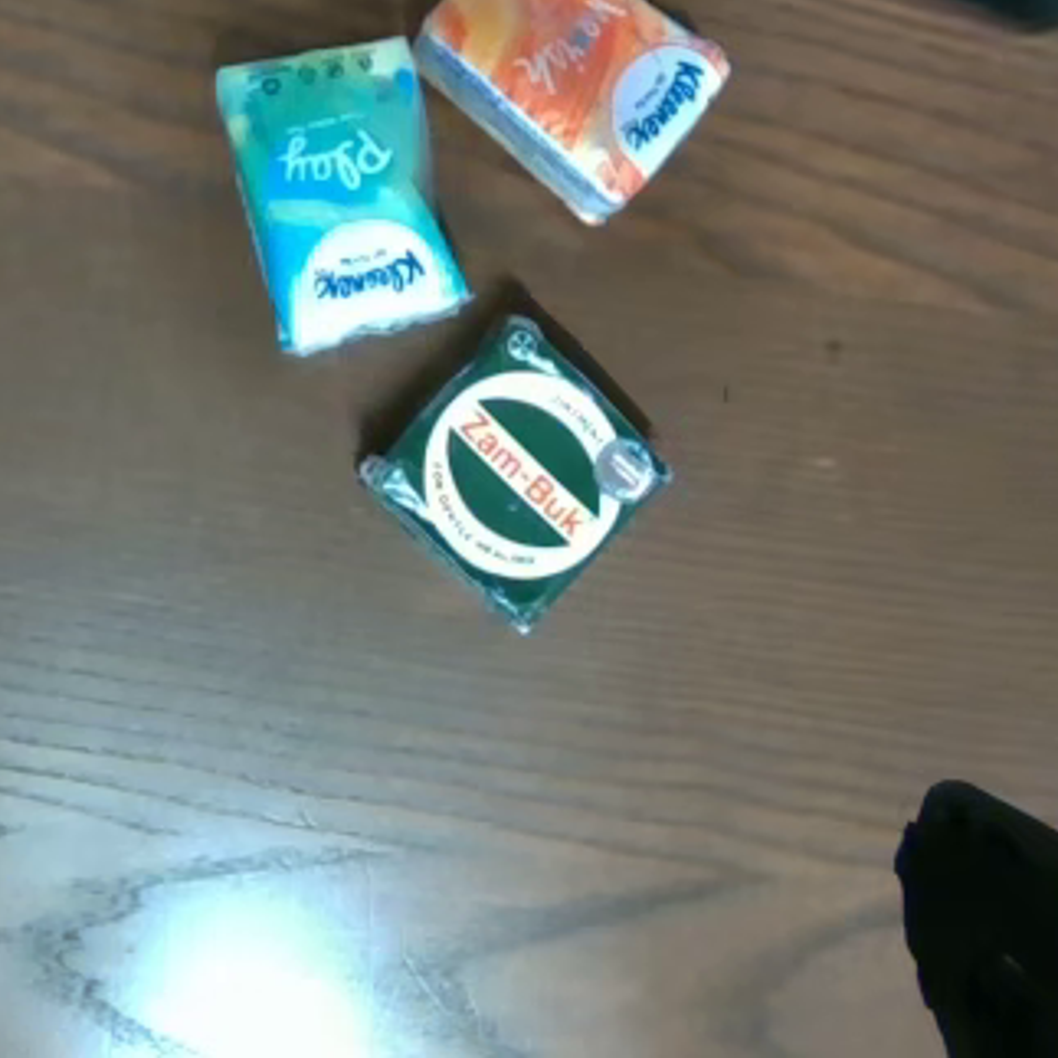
Query: Let me know the depth of the orange pack.
(A) 0.285 metres
(B) 0.623 metres
(C) 0.421 metres
Result: A
Query: Tell me how wide the green Zam-Buk tin is.
(A) 0.040 metres
(B) 0.062 metres
(C) 0.152 metres
(D) 0.097 metres
Result: B
Query: What's the 3D distance the orange pack near (x=587, y=80) to the green Zam-Buk tin near (x=515, y=479)?
(A) 0.182 metres
(B) 0.109 metres
Result: B
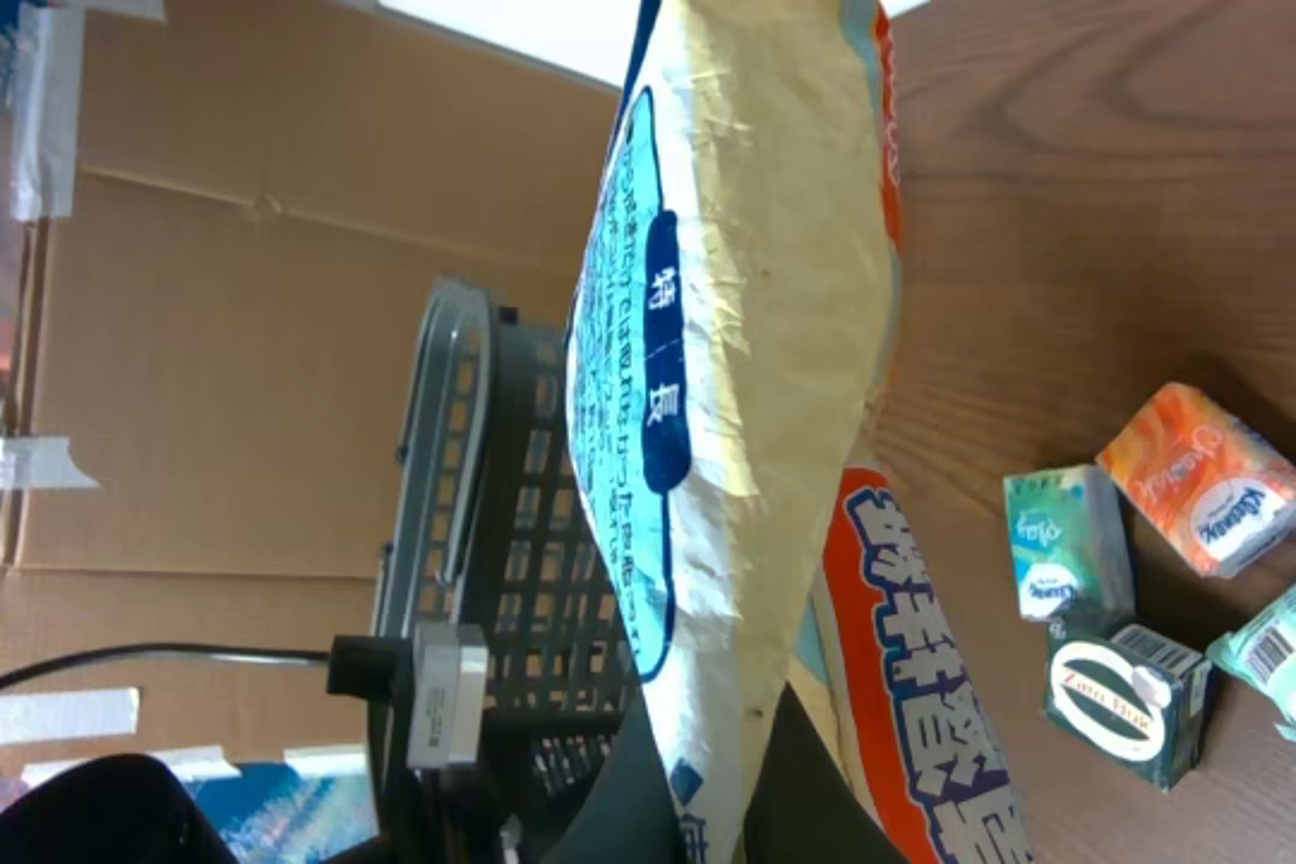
Query: Let me know the depth of the orange pack near (x=1198, y=471).
(A) 0.335 metres
(B) 0.206 metres
Result: A
Query: Tell me how wide the orange pack near (x=1198, y=471) is.
(A) 0.108 metres
(B) 0.055 metres
Result: B
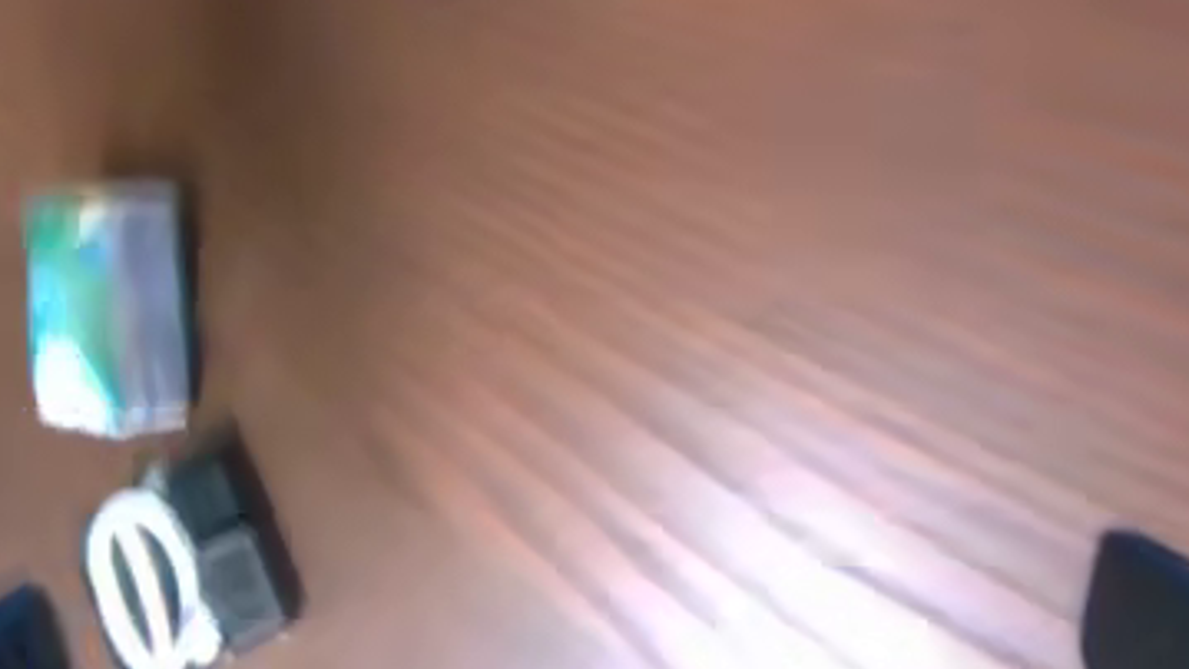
Query: Let me know the depth of the mint-green packet.
(A) 0.624 metres
(B) 0.328 metres
Result: B
Query: Tell me how wide the mint-green packet is.
(A) 0.213 metres
(B) 0.048 metres
(C) 0.023 metres
(D) 0.102 metres
Result: B
